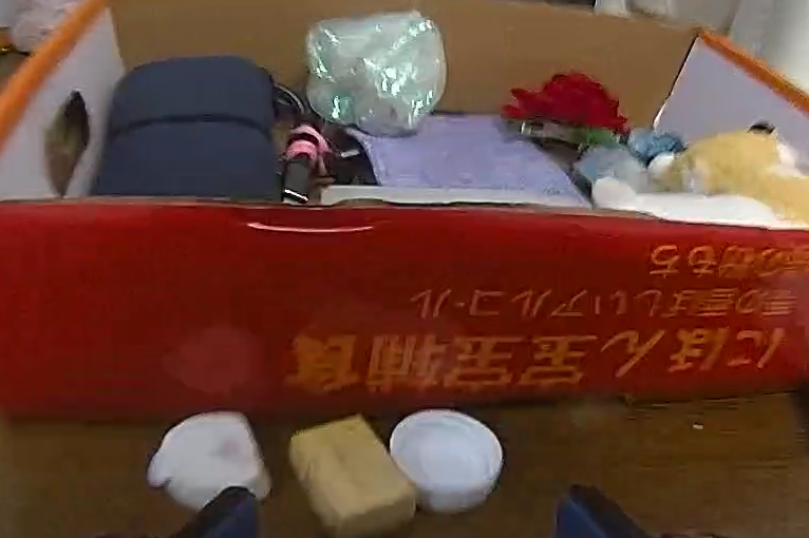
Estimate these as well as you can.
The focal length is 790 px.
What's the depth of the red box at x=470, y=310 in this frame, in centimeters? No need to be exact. approx. 20 centimeters
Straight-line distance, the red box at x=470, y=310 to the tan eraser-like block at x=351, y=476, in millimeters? approx. 52 millimeters
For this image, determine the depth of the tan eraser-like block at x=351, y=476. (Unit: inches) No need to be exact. approx. 8 inches
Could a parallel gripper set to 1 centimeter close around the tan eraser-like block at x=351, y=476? no
